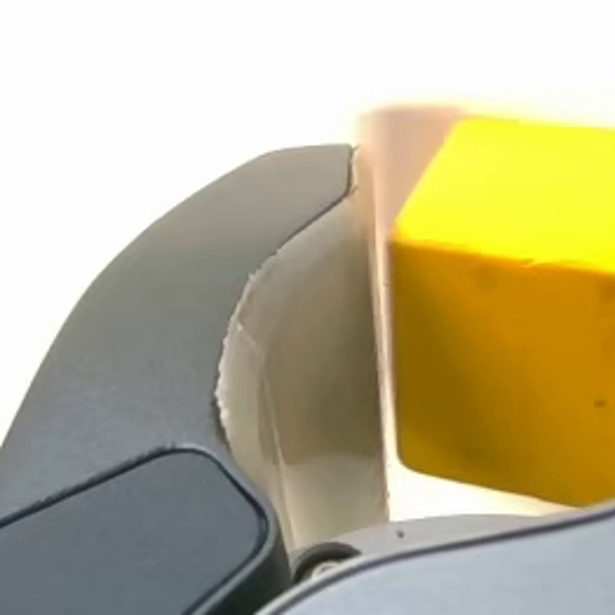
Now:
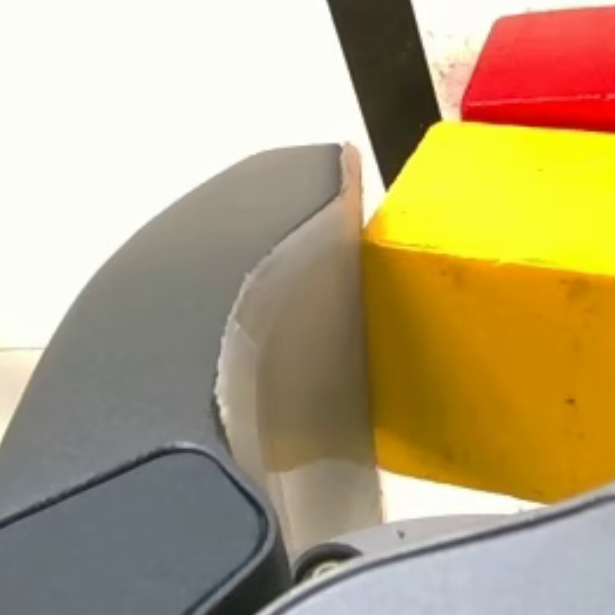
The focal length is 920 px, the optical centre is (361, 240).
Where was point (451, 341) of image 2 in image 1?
moved
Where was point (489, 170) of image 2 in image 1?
moved
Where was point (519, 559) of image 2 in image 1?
on the gripper
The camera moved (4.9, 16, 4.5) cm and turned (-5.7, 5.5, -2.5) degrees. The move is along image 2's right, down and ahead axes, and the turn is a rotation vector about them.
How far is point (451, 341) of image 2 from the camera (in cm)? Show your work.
Same point in image 1: it moved, so can't triangulate
Depth ≈ 11.8 cm
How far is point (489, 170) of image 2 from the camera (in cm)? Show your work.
Same point in image 1: it moved, so can't triangulate
Depth ≈ 13.0 cm
